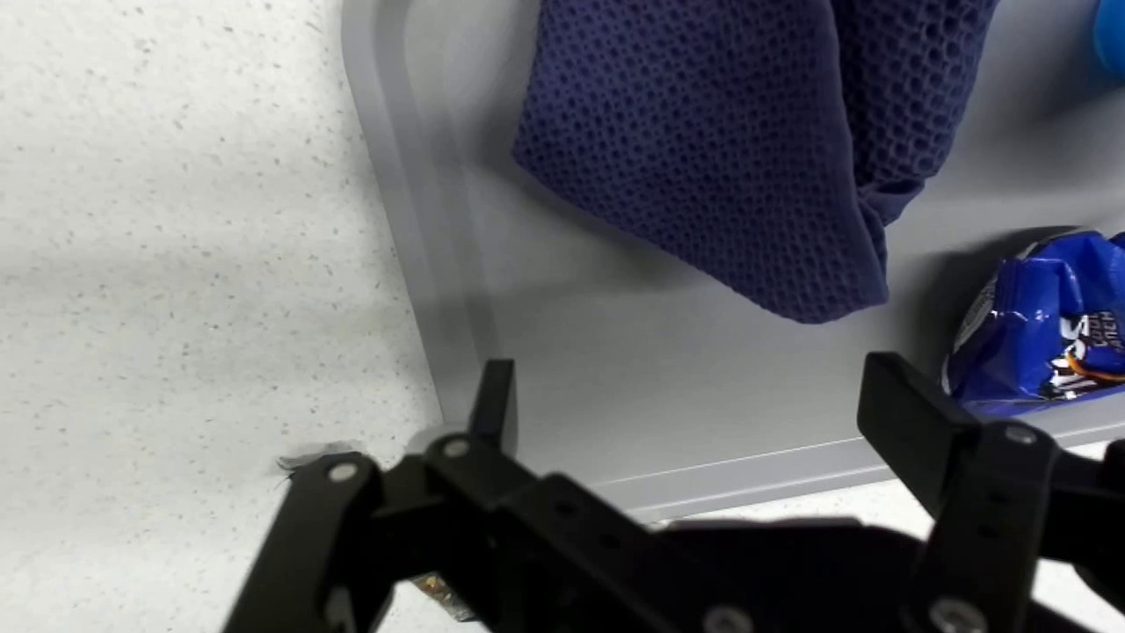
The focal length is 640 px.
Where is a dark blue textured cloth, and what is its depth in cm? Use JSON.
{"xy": [702, 140], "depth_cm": 22.6}
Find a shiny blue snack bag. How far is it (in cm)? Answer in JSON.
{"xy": [1047, 335], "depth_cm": 27.9}
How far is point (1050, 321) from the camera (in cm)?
27.8
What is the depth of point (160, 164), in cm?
25.9
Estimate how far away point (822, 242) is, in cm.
20.7
